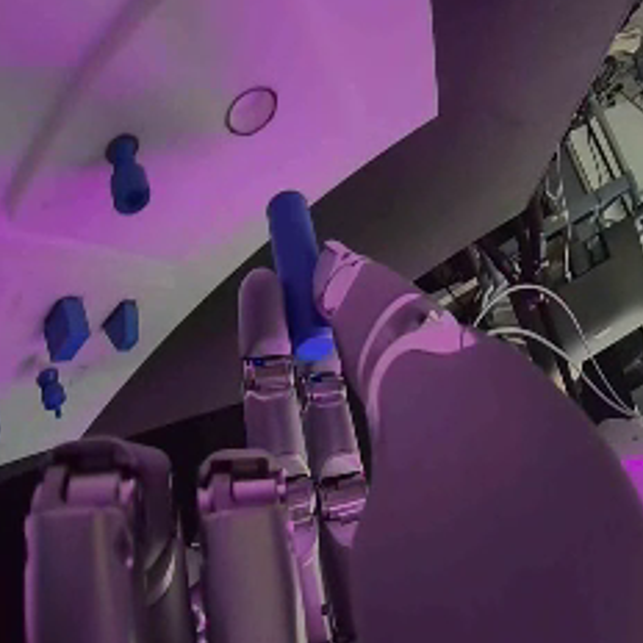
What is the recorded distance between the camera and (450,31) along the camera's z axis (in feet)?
0.550

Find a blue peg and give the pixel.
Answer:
(295,259)

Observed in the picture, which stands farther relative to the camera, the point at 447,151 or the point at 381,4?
the point at 447,151

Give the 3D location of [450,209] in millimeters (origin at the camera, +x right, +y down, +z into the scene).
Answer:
(143, -108, 412)

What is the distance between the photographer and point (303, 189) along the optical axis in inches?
9.00

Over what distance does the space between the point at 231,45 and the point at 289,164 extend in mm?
81

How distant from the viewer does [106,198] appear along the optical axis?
0.460ft

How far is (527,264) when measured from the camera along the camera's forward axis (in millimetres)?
683

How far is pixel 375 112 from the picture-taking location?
20.0cm

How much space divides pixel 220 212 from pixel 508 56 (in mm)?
188

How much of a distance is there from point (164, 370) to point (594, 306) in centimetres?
145.3

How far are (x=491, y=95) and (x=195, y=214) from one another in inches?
8.05

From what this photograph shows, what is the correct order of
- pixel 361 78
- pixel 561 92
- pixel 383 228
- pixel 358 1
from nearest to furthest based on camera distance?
pixel 358 1 → pixel 361 78 → pixel 561 92 → pixel 383 228

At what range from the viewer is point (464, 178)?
1.163 feet

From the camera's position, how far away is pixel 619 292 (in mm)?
1141

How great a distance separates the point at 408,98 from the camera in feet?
0.664

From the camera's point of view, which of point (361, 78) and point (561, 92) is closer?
point (361, 78)

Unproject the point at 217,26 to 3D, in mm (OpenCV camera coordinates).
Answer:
(-36, -76, 110)
